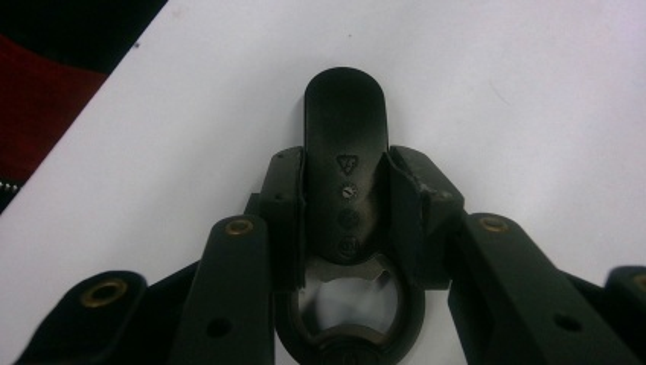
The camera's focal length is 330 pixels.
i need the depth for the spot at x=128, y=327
about 2.0 in
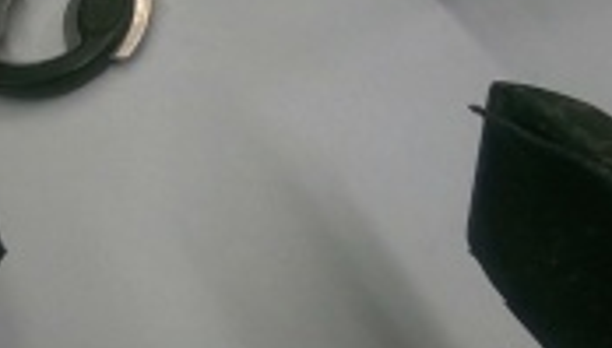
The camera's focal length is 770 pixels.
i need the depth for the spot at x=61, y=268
about 5.7 in
